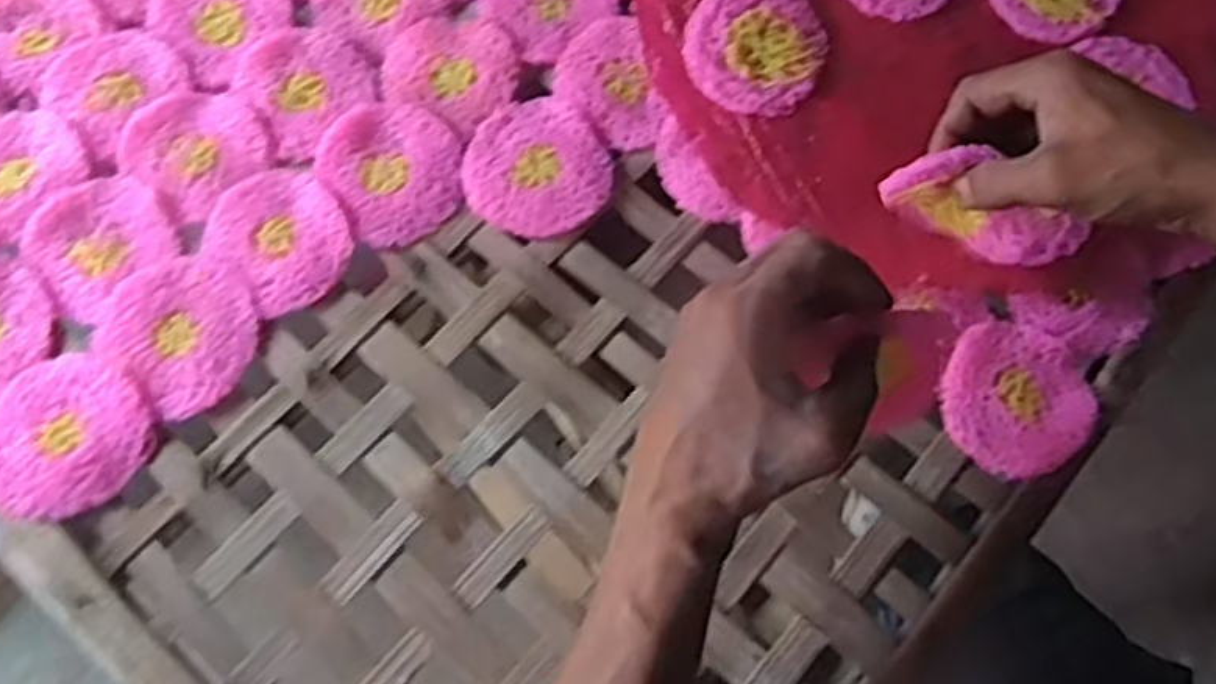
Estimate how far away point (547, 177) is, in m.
0.565
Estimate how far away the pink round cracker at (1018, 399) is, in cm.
53.2
